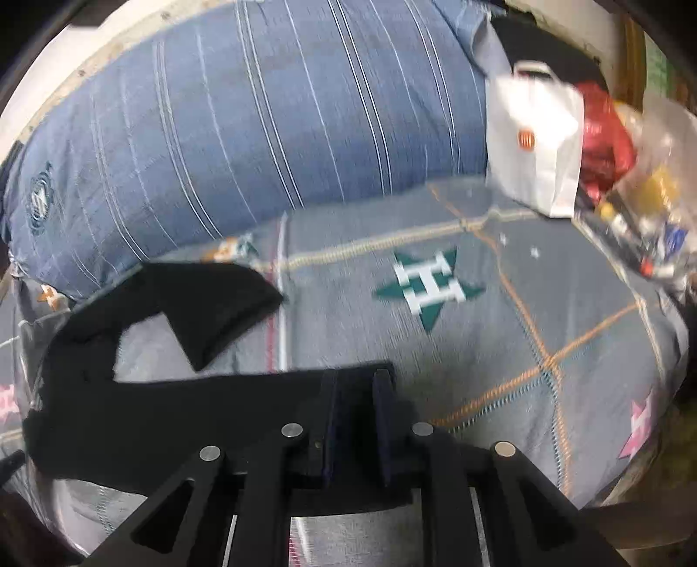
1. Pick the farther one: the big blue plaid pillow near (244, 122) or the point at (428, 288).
big blue plaid pillow near (244, 122)
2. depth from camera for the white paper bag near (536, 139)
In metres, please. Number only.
0.262
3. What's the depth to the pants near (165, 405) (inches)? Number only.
7.4
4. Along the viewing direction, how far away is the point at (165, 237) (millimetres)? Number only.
382
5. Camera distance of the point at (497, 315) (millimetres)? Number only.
222
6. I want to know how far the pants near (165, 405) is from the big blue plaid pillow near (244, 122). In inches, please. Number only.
15.4
